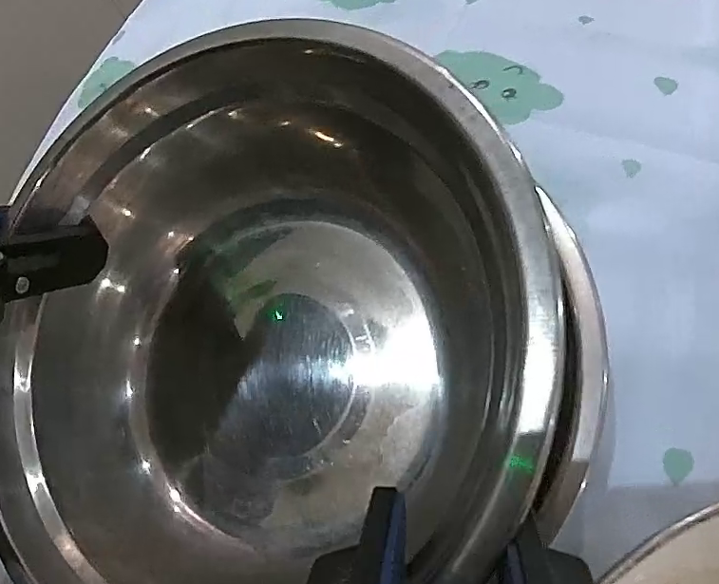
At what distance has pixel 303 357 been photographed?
17.9 centimetres

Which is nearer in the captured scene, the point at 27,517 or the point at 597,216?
the point at 27,517

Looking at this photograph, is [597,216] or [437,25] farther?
[437,25]

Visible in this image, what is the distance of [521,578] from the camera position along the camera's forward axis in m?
0.083

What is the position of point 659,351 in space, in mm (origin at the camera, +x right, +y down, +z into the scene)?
(109, 20, 191)

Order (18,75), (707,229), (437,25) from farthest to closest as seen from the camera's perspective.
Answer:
(18,75)
(437,25)
(707,229)

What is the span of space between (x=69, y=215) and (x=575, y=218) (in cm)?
18.7

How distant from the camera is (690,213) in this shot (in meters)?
0.207

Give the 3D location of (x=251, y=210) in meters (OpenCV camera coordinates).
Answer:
(-0.036, -0.027, 0.191)

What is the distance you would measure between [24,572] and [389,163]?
16.2 centimetres

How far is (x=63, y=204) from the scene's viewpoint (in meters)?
0.176

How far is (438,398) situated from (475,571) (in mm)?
65

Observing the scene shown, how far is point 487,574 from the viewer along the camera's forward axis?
95 millimetres

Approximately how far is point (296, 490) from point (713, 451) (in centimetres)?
14.4

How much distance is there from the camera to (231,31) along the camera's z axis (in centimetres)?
15.4

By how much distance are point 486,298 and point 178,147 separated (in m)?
0.112

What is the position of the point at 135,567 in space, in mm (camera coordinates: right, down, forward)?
(-72, 82, 157)

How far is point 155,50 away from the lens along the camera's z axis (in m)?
0.341

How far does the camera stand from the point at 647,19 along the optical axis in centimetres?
25.3

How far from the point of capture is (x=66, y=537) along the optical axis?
0.514ft

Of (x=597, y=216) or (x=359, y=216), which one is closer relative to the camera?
(x=359, y=216)

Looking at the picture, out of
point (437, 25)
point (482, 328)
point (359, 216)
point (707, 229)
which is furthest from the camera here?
point (437, 25)

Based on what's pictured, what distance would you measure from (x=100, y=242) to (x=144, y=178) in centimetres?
2.6
